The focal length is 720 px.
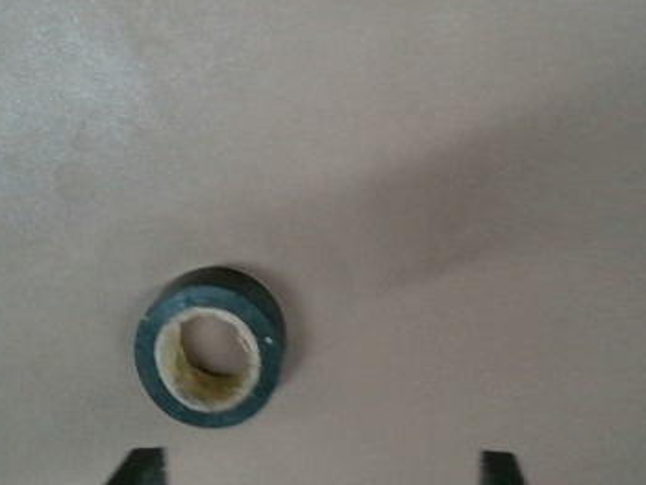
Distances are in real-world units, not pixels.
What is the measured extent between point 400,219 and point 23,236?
130 millimetres

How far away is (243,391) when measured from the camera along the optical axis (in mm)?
247

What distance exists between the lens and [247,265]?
252 mm

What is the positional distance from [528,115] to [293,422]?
140 mm

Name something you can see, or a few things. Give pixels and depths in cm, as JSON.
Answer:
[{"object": "black tape roll", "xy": [211, 347], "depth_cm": 26.2}]

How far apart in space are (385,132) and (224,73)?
2.16 inches

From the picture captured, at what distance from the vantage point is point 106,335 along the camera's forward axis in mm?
263

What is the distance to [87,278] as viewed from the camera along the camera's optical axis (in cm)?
25.6

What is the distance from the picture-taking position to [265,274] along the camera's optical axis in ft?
0.829

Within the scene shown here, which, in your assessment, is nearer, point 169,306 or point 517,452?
point 169,306

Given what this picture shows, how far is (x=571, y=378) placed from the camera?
259 millimetres

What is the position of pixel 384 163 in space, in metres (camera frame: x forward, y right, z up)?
(0.237, 0.020, 0.026)

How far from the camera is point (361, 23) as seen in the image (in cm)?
22.3

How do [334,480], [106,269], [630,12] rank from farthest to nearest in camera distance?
1. [334,480]
2. [106,269]
3. [630,12]

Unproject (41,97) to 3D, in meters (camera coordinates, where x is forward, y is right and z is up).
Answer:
(0.236, -0.090, 0.047)

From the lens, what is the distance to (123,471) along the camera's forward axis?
146mm

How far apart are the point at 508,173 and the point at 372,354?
0.081 m
